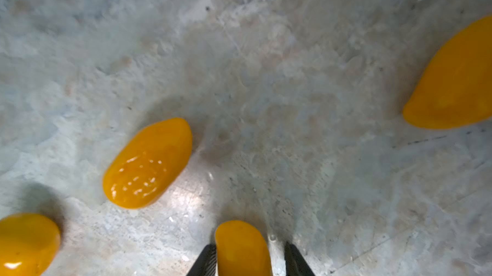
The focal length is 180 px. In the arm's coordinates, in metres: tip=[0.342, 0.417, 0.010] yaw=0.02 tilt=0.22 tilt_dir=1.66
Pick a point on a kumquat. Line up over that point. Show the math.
Kumquat: at (244, 267)
Spot straight below the gripper: (246, 255)
Gap right in the image ≈ -0.001 m
Gap up in the image ≈ 0.009 m (as if seen from straight overhead; perspective puts the point's pixel below the landing spot)
Image right, in the arm's axes = (cos(yaw), sin(yaw)) = (cos(0.02), sin(0.02)) = (1.000, 0.020)
Image up, in the arm's axes = (-sin(yaw), cos(yaw)) = (-0.020, 1.000)
Move = gap right × image right + gap up × image up = -0.001 × (1.000, 0.020) + 0.009 × (-0.020, 1.000) = (-0.001, 0.009) m
New position = tip + move = (0.342, 0.417) + (-0.001, 0.009) = (0.341, 0.426) m
Length of the move = √((-0.001)² + 0.009²) = 0.009 m
Already lined up (within 0.02 m)? 0.009 < 0.02, so yes
